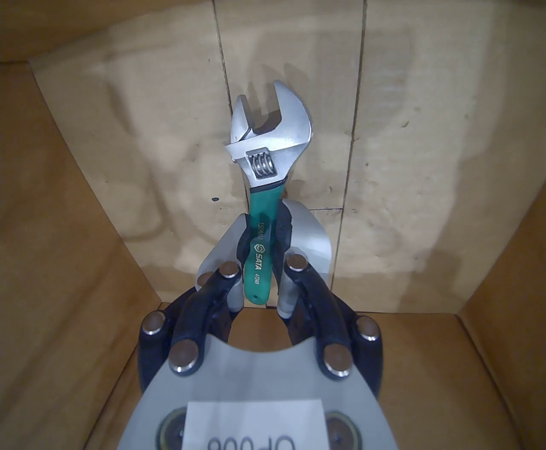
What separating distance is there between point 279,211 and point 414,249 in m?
0.115

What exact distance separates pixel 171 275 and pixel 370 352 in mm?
178

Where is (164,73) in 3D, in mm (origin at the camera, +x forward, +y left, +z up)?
(109, 56, 81)

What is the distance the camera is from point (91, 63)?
108mm

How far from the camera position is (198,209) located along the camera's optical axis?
0.152m

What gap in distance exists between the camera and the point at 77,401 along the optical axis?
0.416 ft

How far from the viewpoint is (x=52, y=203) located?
12.7cm

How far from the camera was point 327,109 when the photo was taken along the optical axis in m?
0.111

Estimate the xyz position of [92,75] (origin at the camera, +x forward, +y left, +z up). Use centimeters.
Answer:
(11.2, 10.1, 8.5)

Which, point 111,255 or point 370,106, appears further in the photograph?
point 111,255

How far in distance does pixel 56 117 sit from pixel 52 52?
4.0 cm

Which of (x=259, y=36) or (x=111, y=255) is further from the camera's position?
(x=111, y=255)

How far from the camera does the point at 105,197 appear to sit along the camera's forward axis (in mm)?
154

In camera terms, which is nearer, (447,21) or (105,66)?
(447,21)

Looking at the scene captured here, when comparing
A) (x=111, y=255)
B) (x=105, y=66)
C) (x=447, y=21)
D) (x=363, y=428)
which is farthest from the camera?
(x=111, y=255)

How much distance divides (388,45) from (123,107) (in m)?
0.151

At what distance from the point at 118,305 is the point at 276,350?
14.2 cm

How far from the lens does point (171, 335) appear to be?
70 millimetres

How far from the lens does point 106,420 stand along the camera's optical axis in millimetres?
137

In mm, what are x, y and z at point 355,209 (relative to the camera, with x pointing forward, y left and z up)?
(140, -62, 6)

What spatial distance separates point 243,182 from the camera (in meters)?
0.138

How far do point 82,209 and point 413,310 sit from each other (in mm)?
299

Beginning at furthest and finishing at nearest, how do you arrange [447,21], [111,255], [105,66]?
[111,255]
[105,66]
[447,21]
